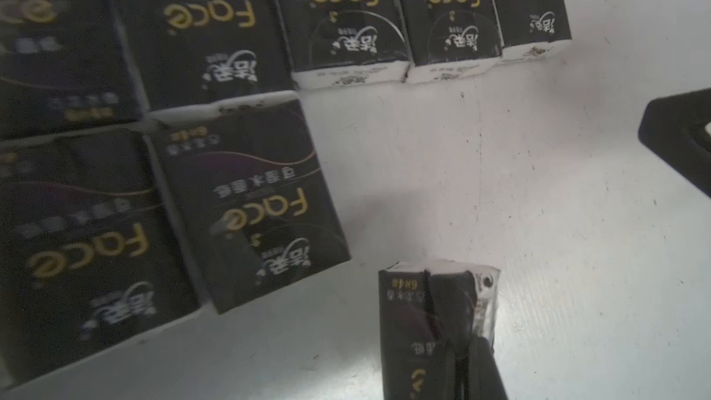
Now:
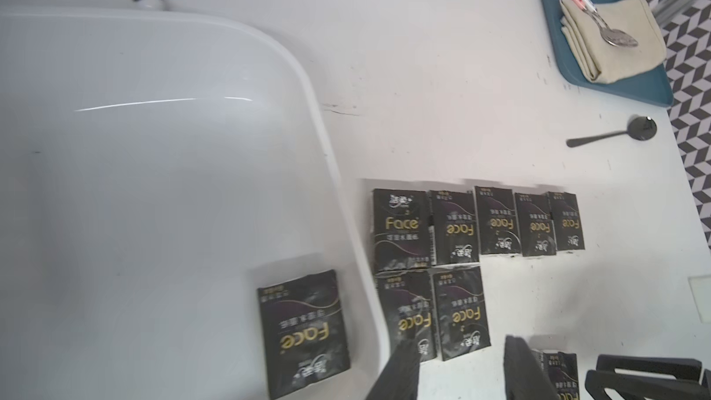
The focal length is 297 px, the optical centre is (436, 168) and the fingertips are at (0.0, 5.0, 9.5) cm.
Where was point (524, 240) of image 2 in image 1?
[417, 30]
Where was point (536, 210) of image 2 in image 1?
out of view
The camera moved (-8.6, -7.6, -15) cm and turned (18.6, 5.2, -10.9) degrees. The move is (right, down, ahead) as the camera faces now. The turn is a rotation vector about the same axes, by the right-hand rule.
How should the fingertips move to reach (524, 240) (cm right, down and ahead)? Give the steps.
In image 1: (417, 30)
Lens distortion: small, but non-square pixels can throw off triangulation
Depth: about 30.3 cm
Right of the camera: about 9.0 cm
Down from the camera: about 6.8 cm
Offset = (right, down, depth) - fingertips = (9.0, 6.8, 30.3) - (0.0, 5.0, 9.5) = (9.0, 1.8, 20.8) cm
Between the fingers? no
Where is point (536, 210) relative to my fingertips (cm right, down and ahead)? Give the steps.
In image 1: out of view, so can't triangulate
Depth: about 31.9 cm
Right of the camera: about 10.7 cm
Down from the camera: about 4.1 cm
Offset = (right, down, depth) - fingertips = (10.7, 4.1, 31.9) - (0.0, 5.0, 9.5) = (10.7, -0.9, 22.4) cm
Between the fingers? no
